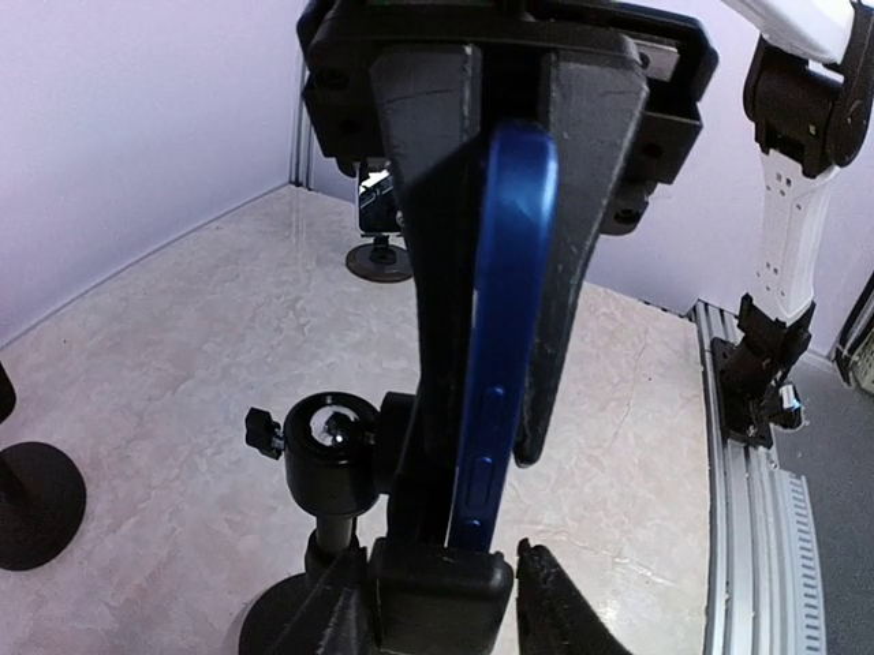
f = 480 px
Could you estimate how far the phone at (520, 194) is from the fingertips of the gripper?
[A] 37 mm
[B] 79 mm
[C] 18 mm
[B] 79 mm
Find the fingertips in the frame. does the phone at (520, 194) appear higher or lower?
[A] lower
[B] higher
[B] higher
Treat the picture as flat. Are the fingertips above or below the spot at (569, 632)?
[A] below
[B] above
[B] above
